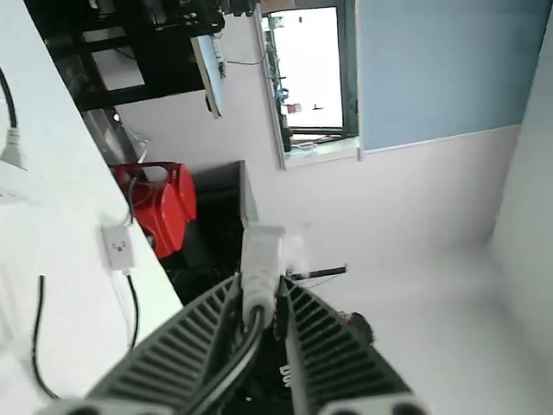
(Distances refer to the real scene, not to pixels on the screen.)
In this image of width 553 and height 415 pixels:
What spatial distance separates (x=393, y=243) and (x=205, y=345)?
9.218 feet

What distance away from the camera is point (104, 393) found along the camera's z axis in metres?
0.079

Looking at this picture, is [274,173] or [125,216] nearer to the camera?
[125,216]

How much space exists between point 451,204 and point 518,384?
3.900 ft

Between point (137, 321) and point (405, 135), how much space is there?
1.972m

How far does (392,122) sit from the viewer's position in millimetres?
2113

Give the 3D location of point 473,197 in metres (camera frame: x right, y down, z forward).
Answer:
(1.309, -0.056, 2.578)

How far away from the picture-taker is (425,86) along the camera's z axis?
2.020 m

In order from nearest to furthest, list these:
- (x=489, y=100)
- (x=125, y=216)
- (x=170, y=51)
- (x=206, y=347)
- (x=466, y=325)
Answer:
(x=206, y=347), (x=125, y=216), (x=170, y=51), (x=489, y=100), (x=466, y=325)

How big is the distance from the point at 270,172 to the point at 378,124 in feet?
2.152

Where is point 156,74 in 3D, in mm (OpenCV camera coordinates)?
(-450, -499, 1487)

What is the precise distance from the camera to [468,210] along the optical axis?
2642mm

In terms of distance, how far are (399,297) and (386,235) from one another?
52.0 cm

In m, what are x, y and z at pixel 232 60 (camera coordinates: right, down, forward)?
(-0.205, -0.701, 1.890)

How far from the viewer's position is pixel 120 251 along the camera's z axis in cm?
48.8

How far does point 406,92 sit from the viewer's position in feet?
6.635

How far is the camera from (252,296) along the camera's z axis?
0.109m

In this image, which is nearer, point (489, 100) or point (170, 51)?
point (170, 51)

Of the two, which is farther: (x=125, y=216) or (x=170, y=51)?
(x=170, y=51)

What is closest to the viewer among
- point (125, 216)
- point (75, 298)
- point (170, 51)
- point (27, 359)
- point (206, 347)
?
point (206, 347)

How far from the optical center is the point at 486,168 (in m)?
2.436

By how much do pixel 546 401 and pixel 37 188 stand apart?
2986 millimetres

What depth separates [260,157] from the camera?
7.257 ft
